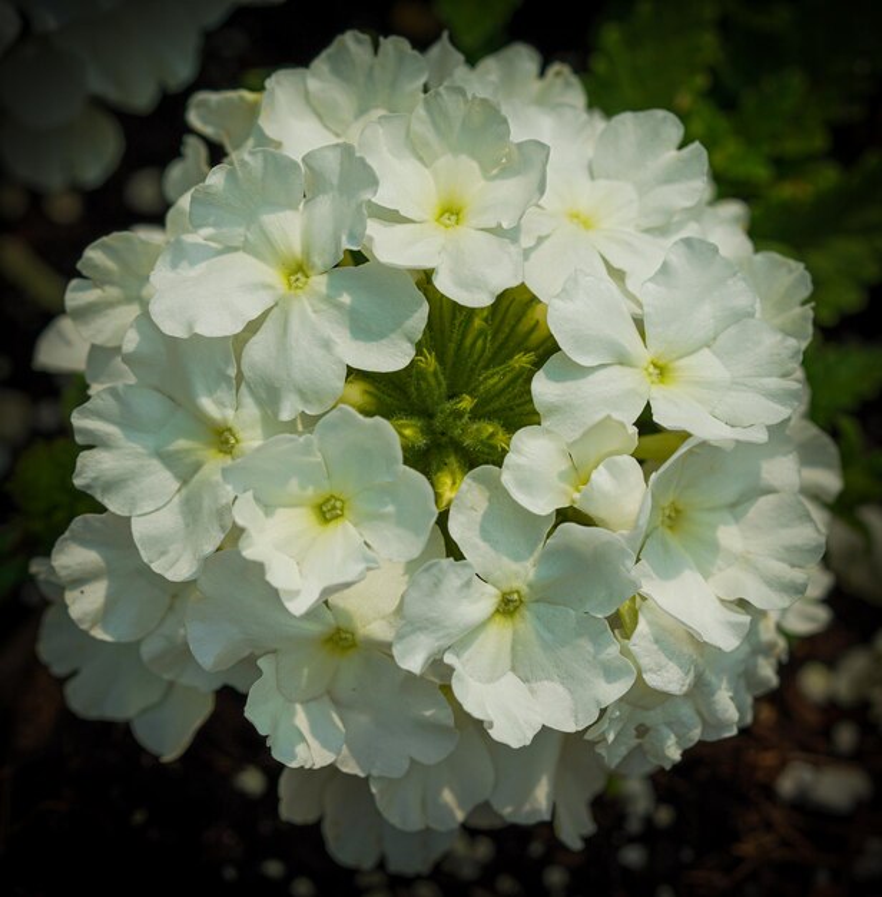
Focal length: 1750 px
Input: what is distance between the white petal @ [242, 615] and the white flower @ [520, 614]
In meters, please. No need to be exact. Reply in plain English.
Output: Taking depth into account, the white petal @ [242, 615] and the white flower @ [520, 614] are 0.02 m apart.
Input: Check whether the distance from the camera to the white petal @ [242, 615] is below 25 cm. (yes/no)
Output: yes
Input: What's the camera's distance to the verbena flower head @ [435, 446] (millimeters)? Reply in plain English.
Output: Measured from the camera, the verbena flower head @ [435, 446] is 142 mm away.
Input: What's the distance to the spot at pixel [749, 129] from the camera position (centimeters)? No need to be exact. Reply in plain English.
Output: The spot at pixel [749, 129] sits 20 cm from the camera.
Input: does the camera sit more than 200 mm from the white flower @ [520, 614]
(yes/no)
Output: no
